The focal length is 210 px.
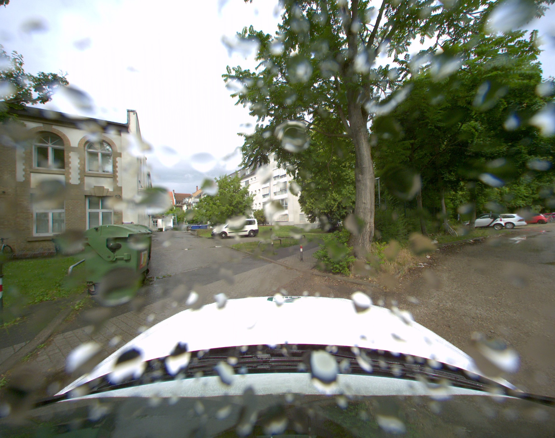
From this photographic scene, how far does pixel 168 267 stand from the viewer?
7071 millimetres

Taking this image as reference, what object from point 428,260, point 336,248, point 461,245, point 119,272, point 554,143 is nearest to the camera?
point 119,272

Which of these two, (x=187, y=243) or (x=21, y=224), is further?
(x=187, y=243)

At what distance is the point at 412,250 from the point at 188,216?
7541cm

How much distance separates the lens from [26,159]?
11.0 metres

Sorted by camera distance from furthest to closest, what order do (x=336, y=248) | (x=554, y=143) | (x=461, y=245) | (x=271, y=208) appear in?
(x=271, y=208) > (x=554, y=143) > (x=461, y=245) > (x=336, y=248)

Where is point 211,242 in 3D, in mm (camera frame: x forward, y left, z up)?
(15579, 5231, -1850)

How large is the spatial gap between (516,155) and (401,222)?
32.4 ft

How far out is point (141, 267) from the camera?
4.86m

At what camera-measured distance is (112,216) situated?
514 inches

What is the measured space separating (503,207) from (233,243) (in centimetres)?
3970

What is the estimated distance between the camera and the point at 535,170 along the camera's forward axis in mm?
13702

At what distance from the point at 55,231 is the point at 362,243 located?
16.6 meters

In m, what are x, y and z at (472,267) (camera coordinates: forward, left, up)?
(5.63, -5.18, -1.34)

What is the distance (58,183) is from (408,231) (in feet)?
63.2

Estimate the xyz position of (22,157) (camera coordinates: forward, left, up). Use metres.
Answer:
(10.98, 13.69, 3.17)

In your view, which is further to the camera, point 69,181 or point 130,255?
point 69,181

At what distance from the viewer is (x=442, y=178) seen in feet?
44.6

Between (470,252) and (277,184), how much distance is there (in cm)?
3540

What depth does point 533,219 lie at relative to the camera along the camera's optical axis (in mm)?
28260

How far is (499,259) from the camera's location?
6518 millimetres

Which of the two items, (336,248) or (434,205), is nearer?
(336,248)

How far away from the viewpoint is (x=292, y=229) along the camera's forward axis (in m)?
31.3
